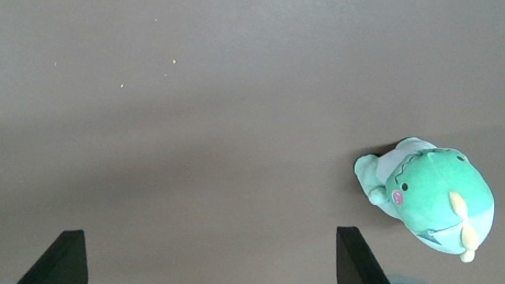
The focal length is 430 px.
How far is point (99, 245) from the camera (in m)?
0.621
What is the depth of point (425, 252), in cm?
62.1
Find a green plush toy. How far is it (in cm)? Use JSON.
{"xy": [426, 184], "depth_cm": 43.8}
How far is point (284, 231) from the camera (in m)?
0.619
